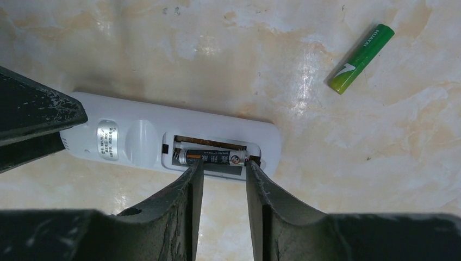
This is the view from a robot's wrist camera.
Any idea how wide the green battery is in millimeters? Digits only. 10
